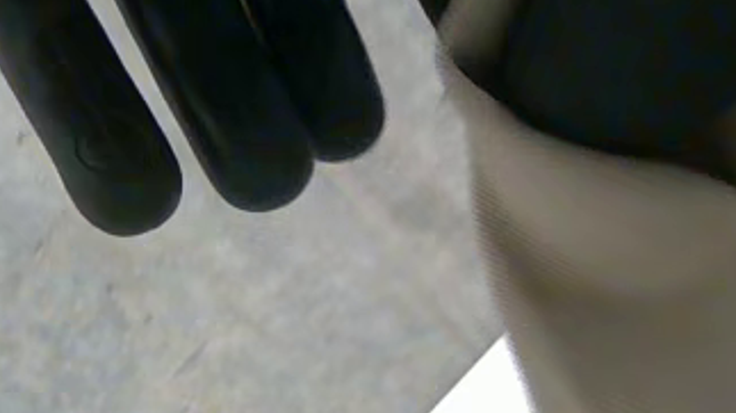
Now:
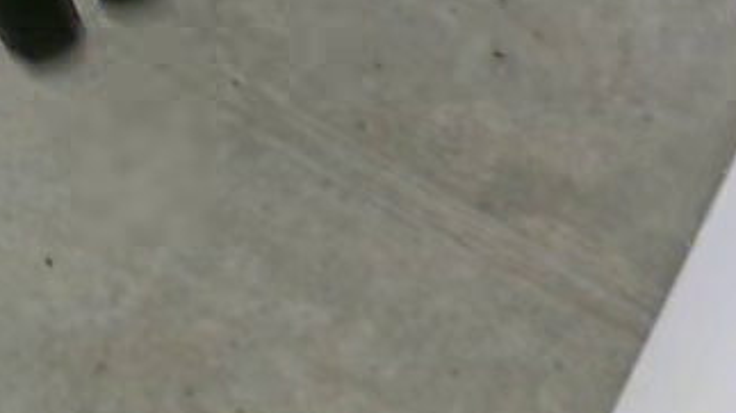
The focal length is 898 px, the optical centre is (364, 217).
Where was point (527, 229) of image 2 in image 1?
[421, 244]
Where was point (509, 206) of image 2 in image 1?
[413, 221]
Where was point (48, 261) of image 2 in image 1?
[20, 137]
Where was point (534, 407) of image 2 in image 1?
[379, 384]
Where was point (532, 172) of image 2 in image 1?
[439, 200]
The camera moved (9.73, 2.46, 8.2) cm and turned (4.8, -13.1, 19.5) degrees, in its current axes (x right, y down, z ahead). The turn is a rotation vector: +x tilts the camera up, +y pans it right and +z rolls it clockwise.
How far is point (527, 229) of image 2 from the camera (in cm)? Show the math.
Match in image 1: (421, 244)
Lens distortion: small
Corrected for the turn = (421, 244) rotated by (-4.8, 13.1, -19.5) degrees = (650, 264)
Disparity in x = 650 - 527 = 123 px
Pixels from centre = 650 - 364 = 286 px
Depth = (focal length * move right - pixels from centre * move ahead) / disparity = (898 * 9.73 - 286 * 8.2) / 123 = (8737.54 - 2345.2) / 123 = 6392.34 / 123 = 52.0 cm
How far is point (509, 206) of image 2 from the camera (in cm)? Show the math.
Match in image 1: (413, 221)
Lens distortion: small
Corrected for the turn = (413, 221) rotated by (-4.8, 13.1, -19.5) degrees = (633, 244)
Disparity in x = 633 - 509 = 124 px
Pixels from centre = 633 - 364 = 269 px
Depth = (focal length * move right - pixels from centre * move ahead) / disparity = (898 * 9.73 - 269 * 8.2) / 124 = (8737.54 - 2205.8) / 124 = 6531.74 / 124 = 52.7 cm
